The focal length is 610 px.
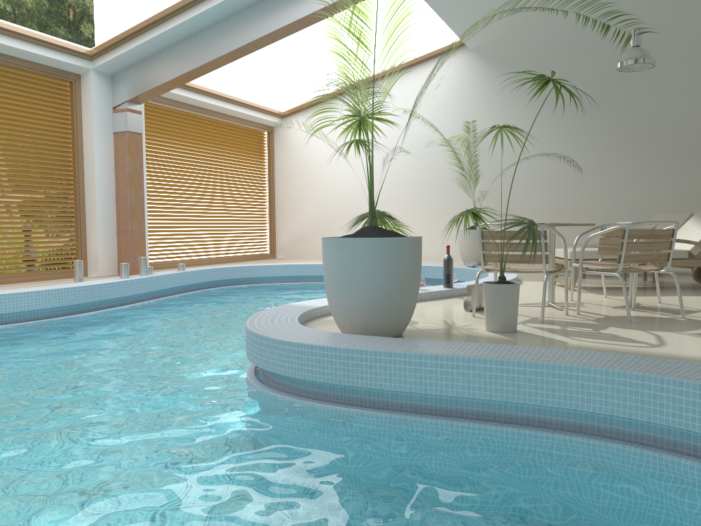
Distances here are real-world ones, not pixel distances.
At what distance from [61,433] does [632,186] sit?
1039 cm

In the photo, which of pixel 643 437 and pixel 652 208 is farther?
pixel 652 208

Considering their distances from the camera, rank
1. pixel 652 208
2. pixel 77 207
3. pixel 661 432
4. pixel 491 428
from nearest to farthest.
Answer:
pixel 661 432 → pixel 491 428 → pixel 77 207 → pixel 652 208

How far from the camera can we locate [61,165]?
897cm

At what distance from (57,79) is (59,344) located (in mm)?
5168

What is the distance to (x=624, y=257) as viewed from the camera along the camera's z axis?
446cm

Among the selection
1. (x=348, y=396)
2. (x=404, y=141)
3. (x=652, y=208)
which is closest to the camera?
(x=348, y=396)

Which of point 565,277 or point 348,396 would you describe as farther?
point 565,277

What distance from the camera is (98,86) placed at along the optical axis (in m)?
9.01

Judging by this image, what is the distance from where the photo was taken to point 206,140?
12.1 meters

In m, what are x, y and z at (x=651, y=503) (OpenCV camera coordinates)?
(1.04, 0.83, 2.10)

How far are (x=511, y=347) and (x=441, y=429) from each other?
586 mm

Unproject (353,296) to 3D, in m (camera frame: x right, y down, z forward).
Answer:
(0.02, 0.20, 3.73)

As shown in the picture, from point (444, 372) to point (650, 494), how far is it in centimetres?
107

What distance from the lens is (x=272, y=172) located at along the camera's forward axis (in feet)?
45.3

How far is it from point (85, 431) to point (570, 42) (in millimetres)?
10877

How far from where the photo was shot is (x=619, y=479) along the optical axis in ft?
7.56

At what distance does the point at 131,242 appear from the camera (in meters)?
9.26

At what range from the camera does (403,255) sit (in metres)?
3.73

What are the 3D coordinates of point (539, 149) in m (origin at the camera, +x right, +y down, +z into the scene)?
(3.55, -2.13, 11.43)

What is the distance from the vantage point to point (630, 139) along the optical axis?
10.8 metres

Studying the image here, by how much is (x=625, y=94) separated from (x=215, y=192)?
793cm

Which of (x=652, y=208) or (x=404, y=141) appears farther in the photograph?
(x=404, y=141)
